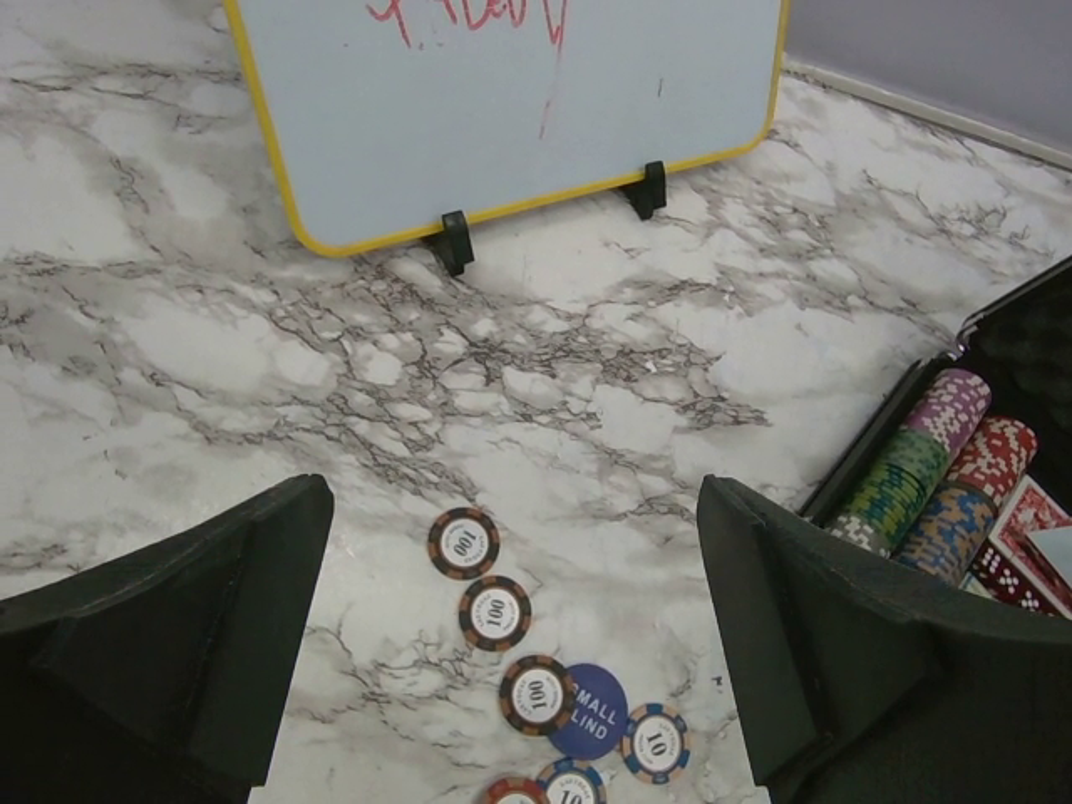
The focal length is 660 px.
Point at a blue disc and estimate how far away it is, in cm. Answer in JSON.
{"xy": [587, 712], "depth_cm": 35.2}
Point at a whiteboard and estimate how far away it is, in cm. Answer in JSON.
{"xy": [503, 101], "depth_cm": 37.7}
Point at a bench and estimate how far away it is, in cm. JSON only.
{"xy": [185, 335], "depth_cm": 36.2}
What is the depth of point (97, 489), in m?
0.33
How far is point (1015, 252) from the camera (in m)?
0.57
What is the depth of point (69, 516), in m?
0.32
